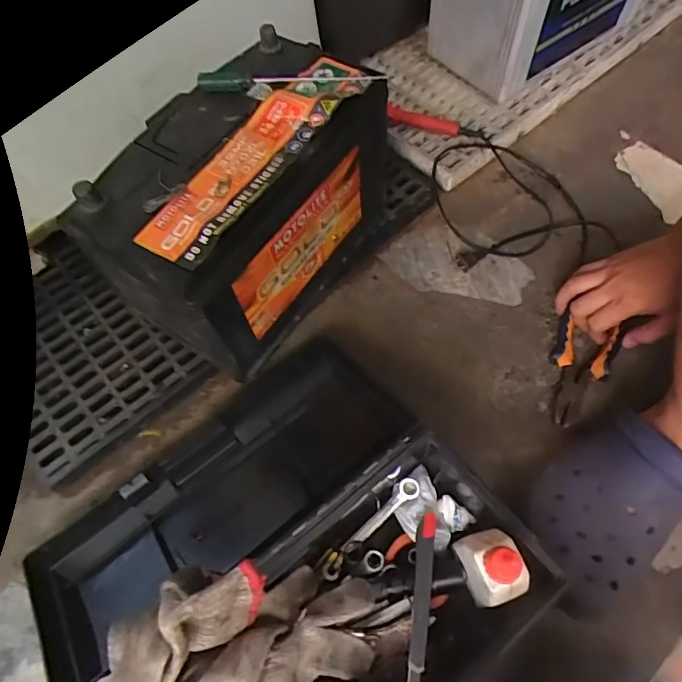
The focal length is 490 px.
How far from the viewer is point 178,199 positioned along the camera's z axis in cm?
42.5

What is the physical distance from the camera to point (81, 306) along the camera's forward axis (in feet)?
2.085

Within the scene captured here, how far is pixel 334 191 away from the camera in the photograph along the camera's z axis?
509mm

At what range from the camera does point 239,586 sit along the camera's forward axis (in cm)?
34.1

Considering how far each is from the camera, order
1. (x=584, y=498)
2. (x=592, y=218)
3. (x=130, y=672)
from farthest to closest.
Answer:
1. (x=592, y=218)
2. (x=584, y=498)
3. (x=130, y=672)

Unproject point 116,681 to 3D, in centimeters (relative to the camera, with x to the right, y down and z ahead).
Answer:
(-14.7, 22.4, 32.5)

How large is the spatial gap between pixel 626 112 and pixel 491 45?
0.818 feet

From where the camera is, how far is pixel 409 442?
1.499ft

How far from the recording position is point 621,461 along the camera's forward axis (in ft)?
1.510

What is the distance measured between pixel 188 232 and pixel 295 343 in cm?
23.8

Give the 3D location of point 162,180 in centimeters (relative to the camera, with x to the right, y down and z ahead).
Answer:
(-15.7, -14.1, 43.4)

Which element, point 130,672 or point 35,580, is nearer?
point 130,672

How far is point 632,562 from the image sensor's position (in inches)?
16.89

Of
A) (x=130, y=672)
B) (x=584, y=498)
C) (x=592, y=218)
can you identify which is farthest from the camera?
(x=592, y=218)

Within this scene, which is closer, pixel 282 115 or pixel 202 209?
pixel 202 209

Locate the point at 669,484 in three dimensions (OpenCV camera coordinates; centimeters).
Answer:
(29.0, 12.7, 43.5)

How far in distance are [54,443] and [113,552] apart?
13.9 centimetres

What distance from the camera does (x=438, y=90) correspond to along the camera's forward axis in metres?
0.747

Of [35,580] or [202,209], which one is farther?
[35,580]

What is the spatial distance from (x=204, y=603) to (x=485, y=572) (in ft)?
0.714

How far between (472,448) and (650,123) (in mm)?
574

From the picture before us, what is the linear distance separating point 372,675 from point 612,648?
221 mm

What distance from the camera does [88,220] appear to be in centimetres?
42.2
